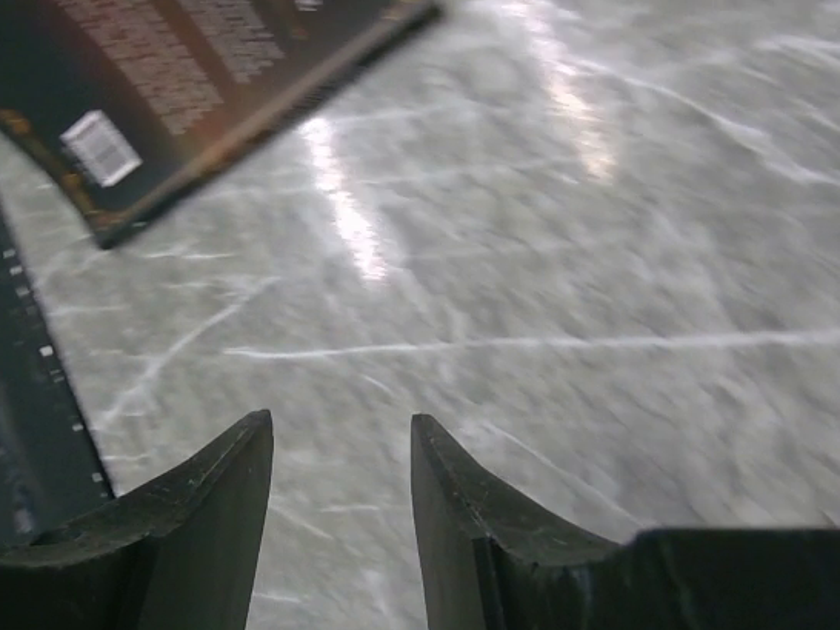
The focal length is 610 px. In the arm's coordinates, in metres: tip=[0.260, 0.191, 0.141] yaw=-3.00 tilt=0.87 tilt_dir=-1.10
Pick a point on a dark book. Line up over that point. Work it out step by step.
Dark book: at (134, 90)
Going straight down, the gripper lands at: (453, 376)
Gap right in the picture ≈ -0.162 m
Gap up in the picture ≈ 0.140 m
Picture right, in the arm's axes = (cos(yaw), sin(yaw)) = (cos(-3.00), sin(-3.00)) = (-0.990, -0.141)
Picture up, in the arm's axes = (-sin(yaw), cos(yaw)) = (0.141, -0.990)
Move = gap right * picture right + gap up * picture up = -0.162 * (-0.990, -0.141) + 0.140 * (0.141, -0.990) = (0.180, -0.116) m
Target = tip + move = (0.260, 0.191) + (0.180, -0.116) = (0.440, 0.075) m
Length of the move = sqrt(0.180^2 + (-0.116)^2) = 0.214 m
Already lined up (within 0.02 m)? 0.214 >= 0.02, so no
